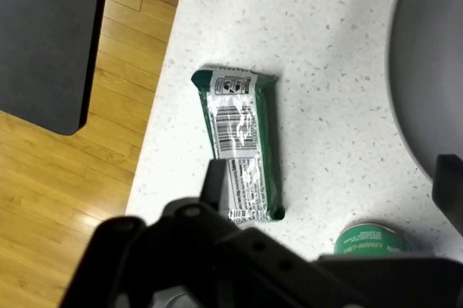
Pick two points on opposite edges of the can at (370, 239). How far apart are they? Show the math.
True span ≈ 4.9 cm
Edges: (337, 239), (405, 239)
Span in the image = 405 − 337 = 68 px
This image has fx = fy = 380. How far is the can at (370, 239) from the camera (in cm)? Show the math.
Depth = focal length × true span / span in the image = 380 × 4.9 / 68 = 27.4 cm
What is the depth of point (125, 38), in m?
1.18
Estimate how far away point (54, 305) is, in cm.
176.0
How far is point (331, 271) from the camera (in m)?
0.09
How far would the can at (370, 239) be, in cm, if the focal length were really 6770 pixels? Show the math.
Depth = focal length × true span / span in the image = 6770 × 4.9 / 68 = 487.8 cm
